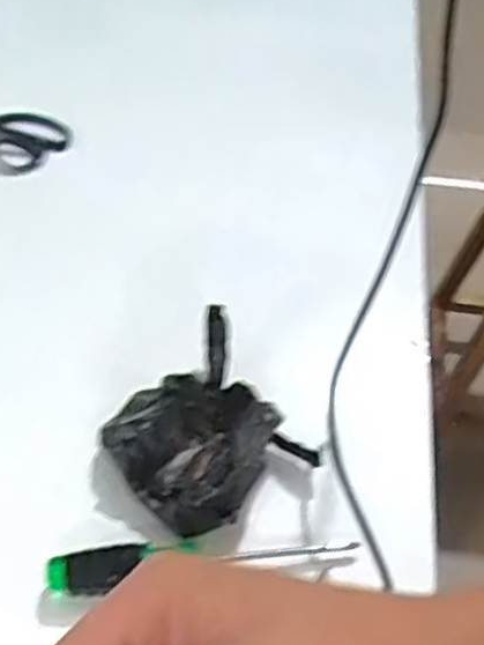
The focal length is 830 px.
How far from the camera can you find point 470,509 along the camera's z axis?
153.1 cm

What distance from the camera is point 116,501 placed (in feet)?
2.037

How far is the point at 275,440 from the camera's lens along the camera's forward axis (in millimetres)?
646

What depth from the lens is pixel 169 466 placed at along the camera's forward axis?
2.092 ft

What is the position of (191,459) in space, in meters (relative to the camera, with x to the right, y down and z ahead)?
(-0.039, 0.107, 0.640)

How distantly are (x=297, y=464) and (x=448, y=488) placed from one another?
97.6 centimetres

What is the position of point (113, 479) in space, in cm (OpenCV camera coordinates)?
(-9.7, 11.9, 62.1)

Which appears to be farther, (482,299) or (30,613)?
(482,299)

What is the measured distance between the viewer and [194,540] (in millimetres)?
593

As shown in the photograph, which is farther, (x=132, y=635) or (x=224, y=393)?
(x=224, y=393)

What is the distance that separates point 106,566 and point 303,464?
0.165 m

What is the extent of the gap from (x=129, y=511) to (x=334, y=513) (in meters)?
0.155

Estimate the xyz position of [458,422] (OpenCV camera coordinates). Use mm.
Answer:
(379, 177, 1469)

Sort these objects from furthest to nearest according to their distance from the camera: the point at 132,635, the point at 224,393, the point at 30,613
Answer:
the point at 224,393 → the point at 30,613 → the point at 132,635

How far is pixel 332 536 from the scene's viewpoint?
63.0 cm

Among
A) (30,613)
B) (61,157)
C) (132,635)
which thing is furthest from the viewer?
(61,157)

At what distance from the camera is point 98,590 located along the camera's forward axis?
1.866 feet

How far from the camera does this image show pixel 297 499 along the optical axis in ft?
2.092

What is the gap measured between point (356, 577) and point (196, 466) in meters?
0.146

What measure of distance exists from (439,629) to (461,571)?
1.190 meters

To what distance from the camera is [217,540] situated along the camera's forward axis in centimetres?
59.6

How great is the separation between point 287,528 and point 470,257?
109.2cm

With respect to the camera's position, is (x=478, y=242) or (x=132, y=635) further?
(x=478, y=242)
